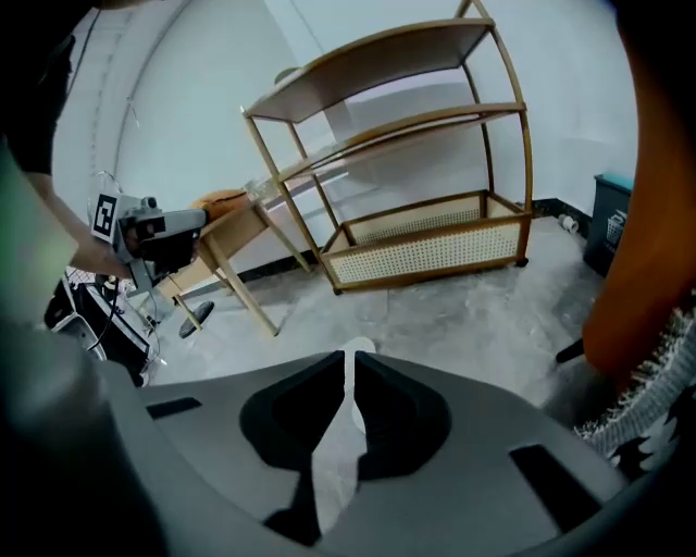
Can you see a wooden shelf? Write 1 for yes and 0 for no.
1
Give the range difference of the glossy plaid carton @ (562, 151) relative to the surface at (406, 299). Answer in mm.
Not in the image
